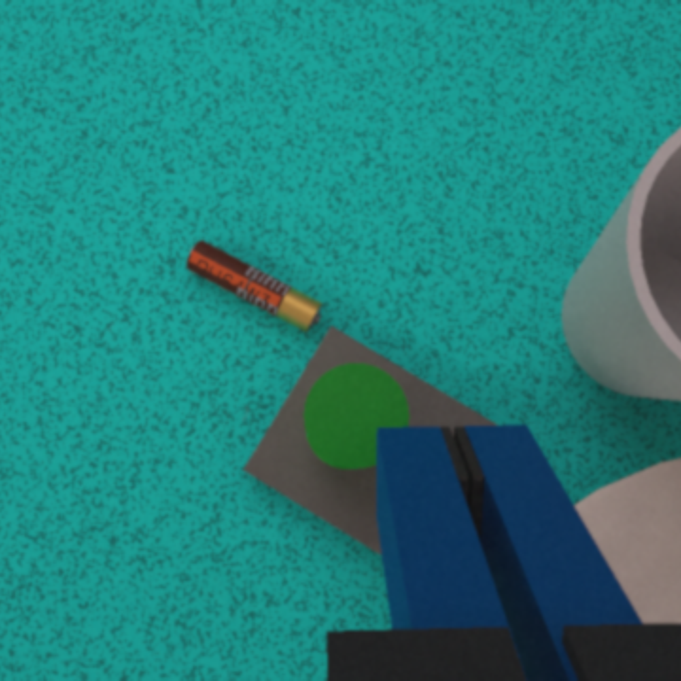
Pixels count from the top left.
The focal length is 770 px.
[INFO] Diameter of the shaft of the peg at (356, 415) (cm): 2.5
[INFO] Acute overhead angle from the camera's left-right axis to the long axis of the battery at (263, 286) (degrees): 28
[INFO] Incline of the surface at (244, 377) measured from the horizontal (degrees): 0
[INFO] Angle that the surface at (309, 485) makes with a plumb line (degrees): 90
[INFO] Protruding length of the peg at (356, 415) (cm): 4.6
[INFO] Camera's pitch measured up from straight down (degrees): 10
